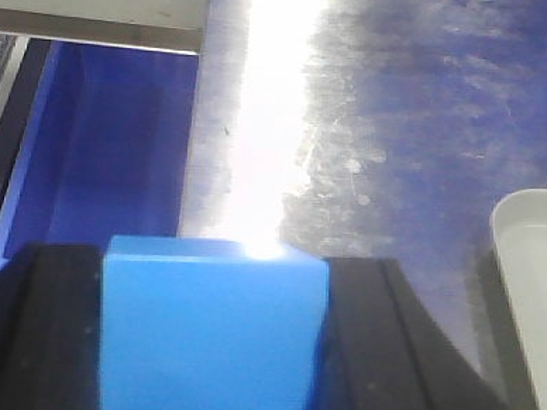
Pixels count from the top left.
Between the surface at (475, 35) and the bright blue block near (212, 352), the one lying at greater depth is the surface at (475, 35).
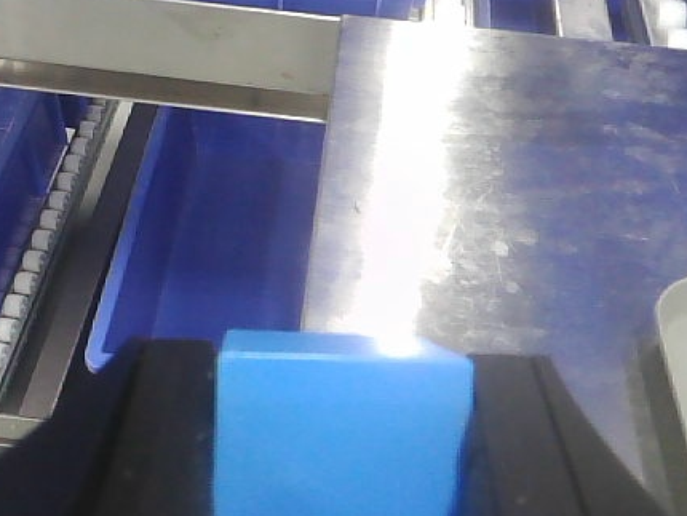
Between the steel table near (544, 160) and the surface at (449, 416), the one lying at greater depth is the steel table near (544, 160).
